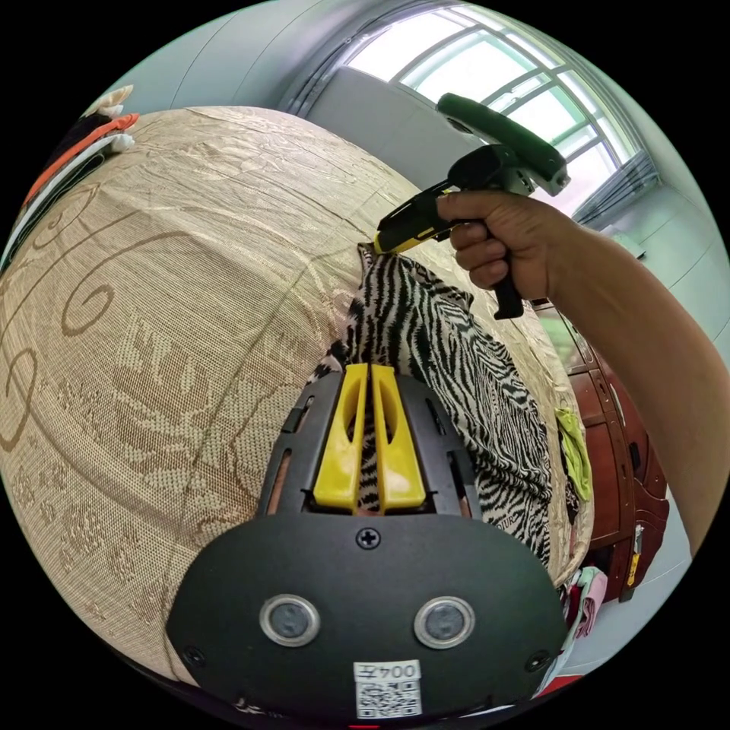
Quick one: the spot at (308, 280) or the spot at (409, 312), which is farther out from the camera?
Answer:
The spot at (409, 312)
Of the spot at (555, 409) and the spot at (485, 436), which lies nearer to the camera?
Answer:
The spot at (485, 436)
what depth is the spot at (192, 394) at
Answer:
112 mm
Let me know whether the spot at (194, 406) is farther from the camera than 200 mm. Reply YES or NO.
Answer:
NO
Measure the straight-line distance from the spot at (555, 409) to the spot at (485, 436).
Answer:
978 mm
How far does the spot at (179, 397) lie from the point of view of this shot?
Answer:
105 mm
